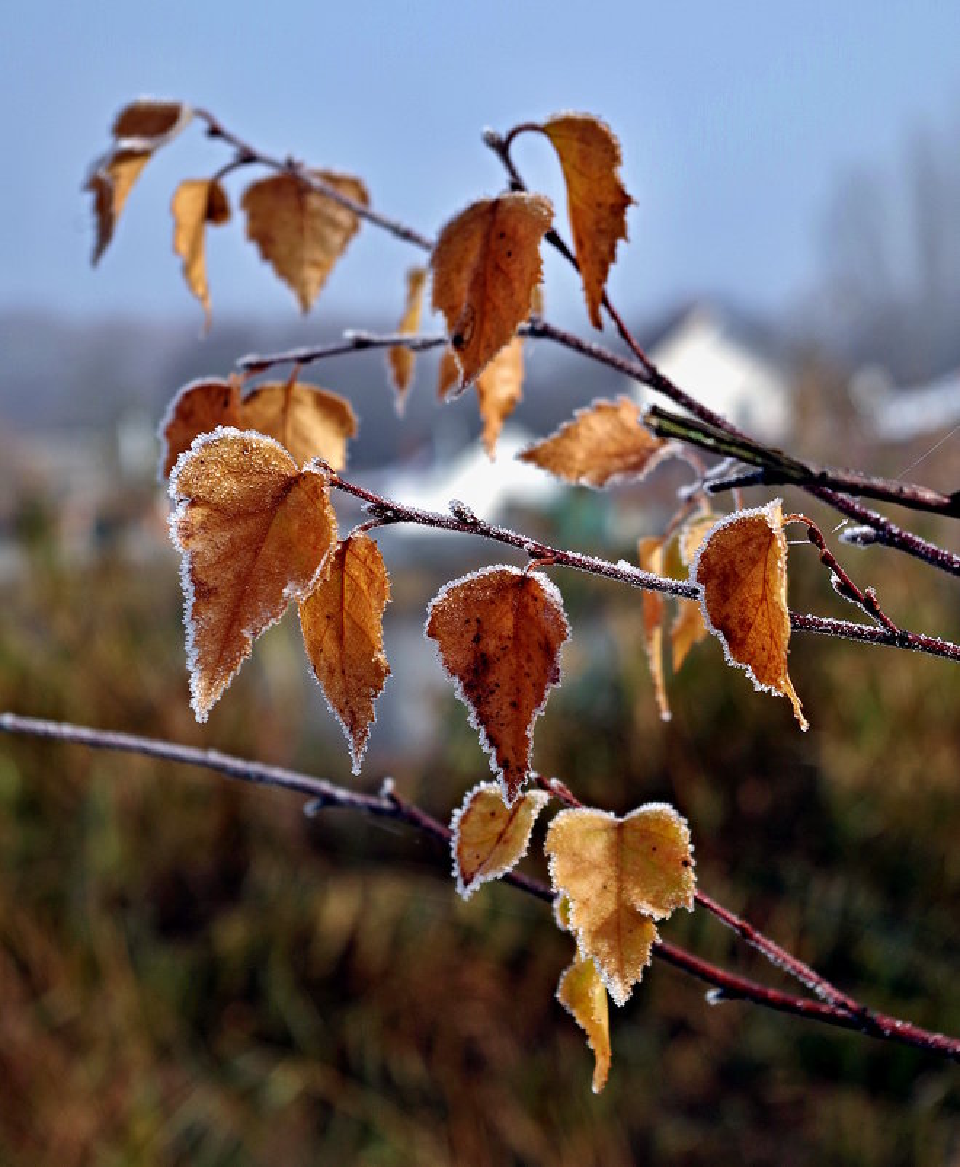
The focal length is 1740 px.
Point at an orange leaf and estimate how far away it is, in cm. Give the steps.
Position in the image: (243, 547)
Endpoints: (205, 719), (264, 437)
Size in the image = √((264 - 205)² + (719 - 437)²) = 288 px
Real size ≈ 4.7 cm
Depth = focal length · real size / size in the image = 1740 · 4.7 / 288 = 28.4 cm
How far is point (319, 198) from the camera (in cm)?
30.5
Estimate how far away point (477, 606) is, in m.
0.285
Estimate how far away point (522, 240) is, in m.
0.288
